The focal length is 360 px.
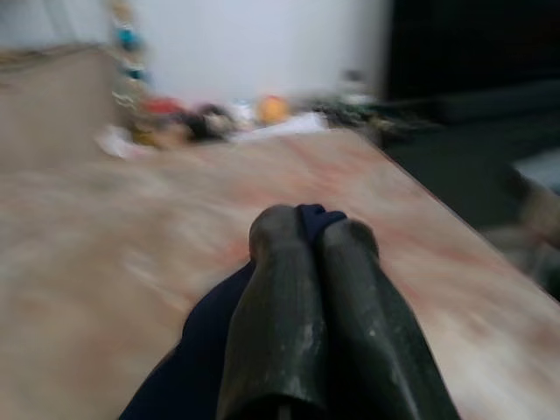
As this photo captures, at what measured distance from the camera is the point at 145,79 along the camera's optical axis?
1.125 metres

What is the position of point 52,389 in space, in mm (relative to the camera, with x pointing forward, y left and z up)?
(236, 155, -121)

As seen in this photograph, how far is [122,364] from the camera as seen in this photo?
248 millimetres

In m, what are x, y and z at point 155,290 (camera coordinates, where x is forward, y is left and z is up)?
(0.311, 0.114, -0.072)

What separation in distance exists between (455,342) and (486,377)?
2.8cm

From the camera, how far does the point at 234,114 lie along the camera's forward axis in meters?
1.143

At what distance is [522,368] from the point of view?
0.748 ft

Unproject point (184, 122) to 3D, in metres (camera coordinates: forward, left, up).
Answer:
(1.058, 0.299, 0.258)

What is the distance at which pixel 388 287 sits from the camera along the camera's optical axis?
6.8 cm

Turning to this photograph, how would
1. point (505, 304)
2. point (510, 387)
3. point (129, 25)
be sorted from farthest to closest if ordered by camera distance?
point (129, 25)
point (505, 304)
point (510, 387)

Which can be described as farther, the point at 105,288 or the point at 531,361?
the point at 105,288

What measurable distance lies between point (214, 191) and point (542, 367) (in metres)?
0.372

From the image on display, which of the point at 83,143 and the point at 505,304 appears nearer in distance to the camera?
the point at 505,304

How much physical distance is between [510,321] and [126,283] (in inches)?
12.47

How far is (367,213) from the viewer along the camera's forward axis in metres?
0.400

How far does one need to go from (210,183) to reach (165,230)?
0.377ft

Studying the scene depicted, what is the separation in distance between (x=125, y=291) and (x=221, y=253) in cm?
9.2

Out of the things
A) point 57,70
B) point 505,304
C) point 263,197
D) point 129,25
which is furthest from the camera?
point 129,25

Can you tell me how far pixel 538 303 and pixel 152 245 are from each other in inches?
13.79

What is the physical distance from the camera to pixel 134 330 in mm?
274

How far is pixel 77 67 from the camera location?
2.716 ft

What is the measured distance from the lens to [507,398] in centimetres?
21.2

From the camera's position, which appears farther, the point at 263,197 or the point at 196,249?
the point at 263,197
